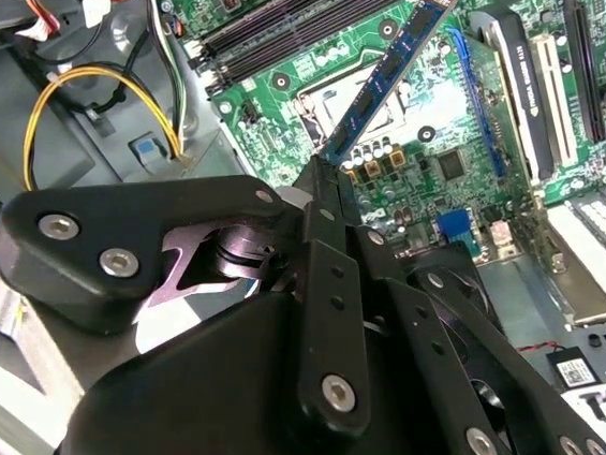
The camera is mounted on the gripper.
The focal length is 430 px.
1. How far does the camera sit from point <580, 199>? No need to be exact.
Around 31cm.
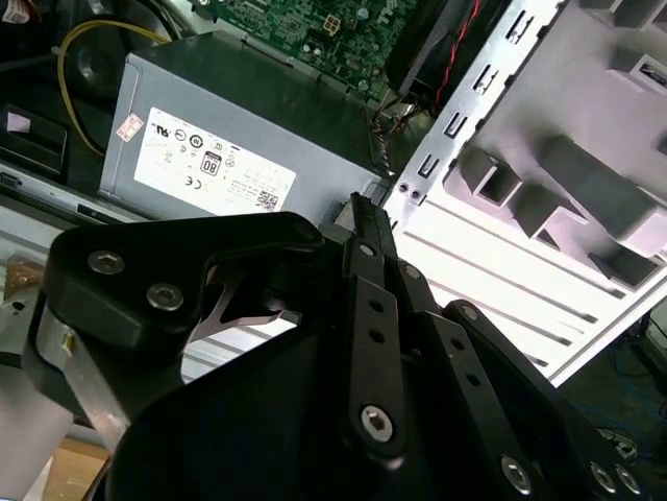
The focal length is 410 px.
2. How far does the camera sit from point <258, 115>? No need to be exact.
Around 20cm.
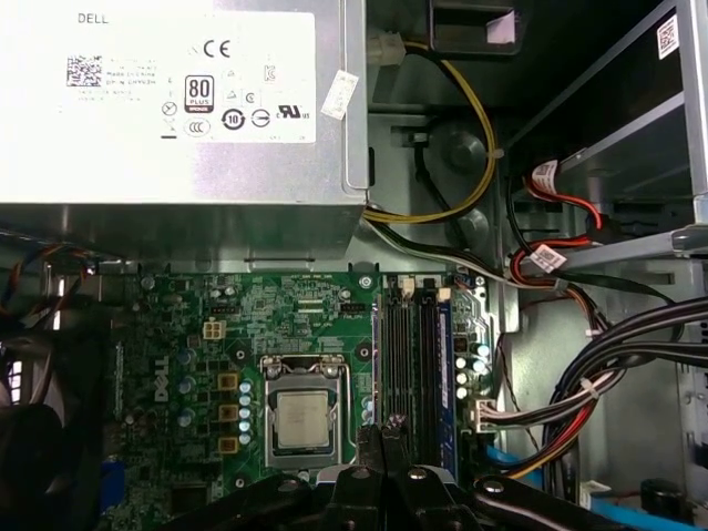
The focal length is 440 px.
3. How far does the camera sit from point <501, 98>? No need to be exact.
Around 27cm.
